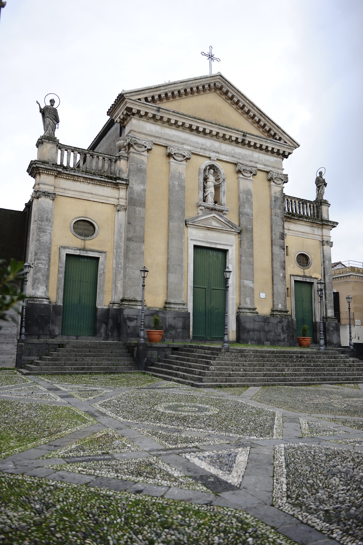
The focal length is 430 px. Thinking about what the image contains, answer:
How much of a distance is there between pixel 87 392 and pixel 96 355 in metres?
5.03

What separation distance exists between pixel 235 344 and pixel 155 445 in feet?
42.4

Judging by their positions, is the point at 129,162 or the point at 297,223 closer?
the point at 129,162

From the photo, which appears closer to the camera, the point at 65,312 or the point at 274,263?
the point at 65,312

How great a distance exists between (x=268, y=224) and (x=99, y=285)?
8830mm

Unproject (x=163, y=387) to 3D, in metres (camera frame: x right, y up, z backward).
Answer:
(-0.44, -2.88, -10.65)

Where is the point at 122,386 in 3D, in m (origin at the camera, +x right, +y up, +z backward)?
(-1.46, -2.82, -10.55)

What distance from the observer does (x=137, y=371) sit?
14078 mm

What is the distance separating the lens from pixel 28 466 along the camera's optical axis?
411 cm

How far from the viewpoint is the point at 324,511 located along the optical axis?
3340mm

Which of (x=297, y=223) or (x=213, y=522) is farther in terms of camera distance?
(x=297, y=223)

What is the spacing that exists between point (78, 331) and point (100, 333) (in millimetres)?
839

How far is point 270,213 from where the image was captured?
819 inches

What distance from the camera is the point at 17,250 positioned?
64.7 ft

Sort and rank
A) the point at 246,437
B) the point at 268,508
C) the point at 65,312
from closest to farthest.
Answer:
the point at 268,508
the point at 246,437
the point at 65,312

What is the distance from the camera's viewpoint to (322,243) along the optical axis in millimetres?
22500

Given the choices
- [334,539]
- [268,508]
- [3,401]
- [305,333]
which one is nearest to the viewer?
[334,539]

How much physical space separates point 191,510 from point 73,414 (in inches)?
160

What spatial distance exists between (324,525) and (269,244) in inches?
709

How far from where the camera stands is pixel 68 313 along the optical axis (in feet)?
53.6

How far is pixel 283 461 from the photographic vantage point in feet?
15.3

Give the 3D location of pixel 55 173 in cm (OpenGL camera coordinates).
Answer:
(-481, 379, -1631)

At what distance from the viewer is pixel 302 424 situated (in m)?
6.63
